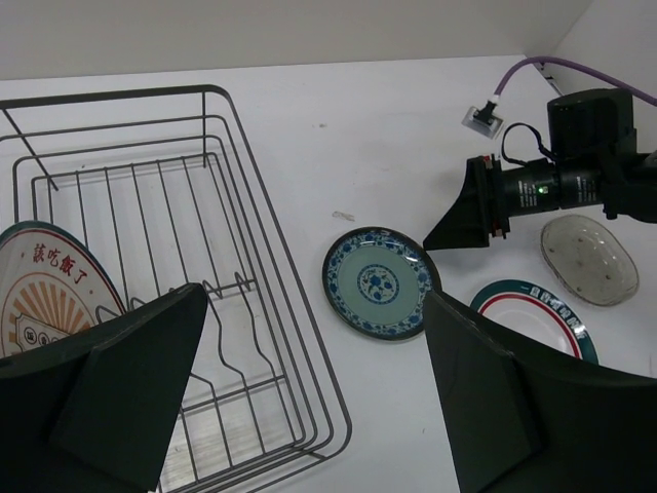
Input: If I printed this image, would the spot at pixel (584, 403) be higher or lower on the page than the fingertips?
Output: Lower.
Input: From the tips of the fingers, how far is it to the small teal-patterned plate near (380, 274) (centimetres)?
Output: 36.5 centimeters.
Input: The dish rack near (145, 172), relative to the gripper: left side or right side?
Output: Left.
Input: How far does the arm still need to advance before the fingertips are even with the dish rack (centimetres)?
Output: 31.9 centimeters.
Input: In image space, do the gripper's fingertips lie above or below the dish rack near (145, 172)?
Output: Below.
